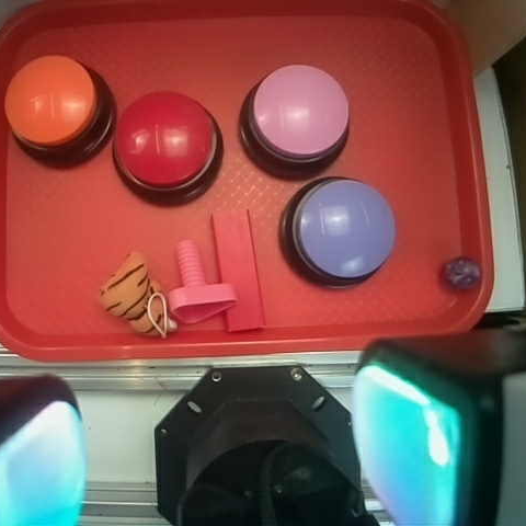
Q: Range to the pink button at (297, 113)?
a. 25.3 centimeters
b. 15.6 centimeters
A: a
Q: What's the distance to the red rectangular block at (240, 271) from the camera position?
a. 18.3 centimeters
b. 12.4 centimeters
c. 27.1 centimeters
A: c
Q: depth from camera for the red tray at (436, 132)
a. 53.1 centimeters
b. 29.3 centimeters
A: b
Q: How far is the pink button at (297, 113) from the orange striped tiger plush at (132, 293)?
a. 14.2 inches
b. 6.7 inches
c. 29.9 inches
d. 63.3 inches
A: b
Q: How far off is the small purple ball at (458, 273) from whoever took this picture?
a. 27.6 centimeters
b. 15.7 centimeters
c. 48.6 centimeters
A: a
